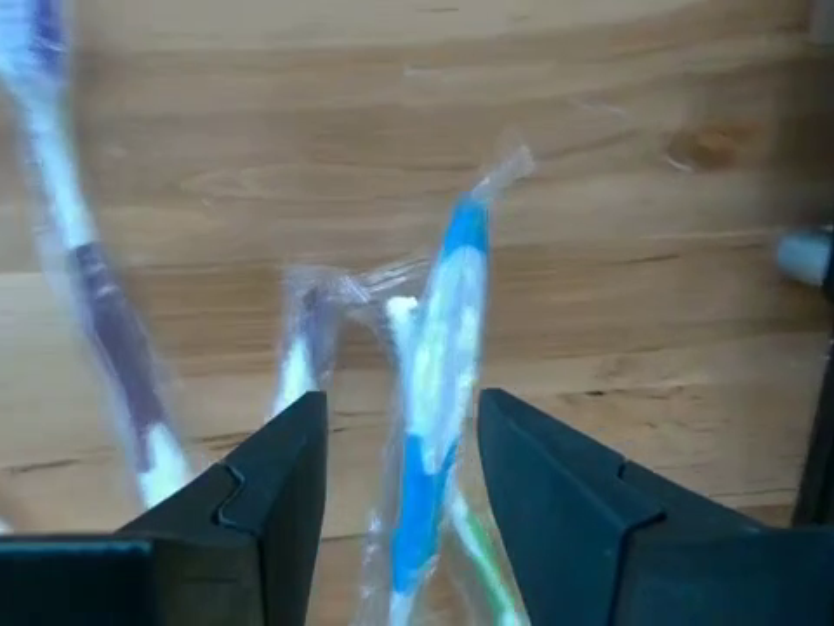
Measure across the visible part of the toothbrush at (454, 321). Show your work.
Real size ~ 12.5 cm
Endpoints: (391, 574), (492, 171)
Size in pixels = sqrt((492 - 391)**2 + (574 - 171)**2) = 415 px
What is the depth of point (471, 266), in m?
0.134
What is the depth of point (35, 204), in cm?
14.2
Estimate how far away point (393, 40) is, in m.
0.135
